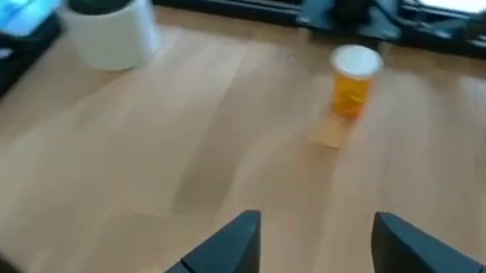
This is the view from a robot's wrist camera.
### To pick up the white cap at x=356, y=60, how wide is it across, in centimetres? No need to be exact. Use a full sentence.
A grasp on the white cap at x=356, y=60 requires a jaw opening of about 5 centimetres.

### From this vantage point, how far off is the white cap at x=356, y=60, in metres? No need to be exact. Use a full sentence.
The z-distance from the camera to the white cap at x=356, y=60 is 0.43 metres.

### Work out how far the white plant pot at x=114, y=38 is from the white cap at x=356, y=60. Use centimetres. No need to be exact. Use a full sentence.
The white plant pot at x=114, y=38 and the white cap at x=356, y=60 sit about 28 centimetres from each other.

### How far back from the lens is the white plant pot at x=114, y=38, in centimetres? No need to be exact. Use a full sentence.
The camera sees the white plant pot at x=114, y=38 at a depth of 48 centimetres.

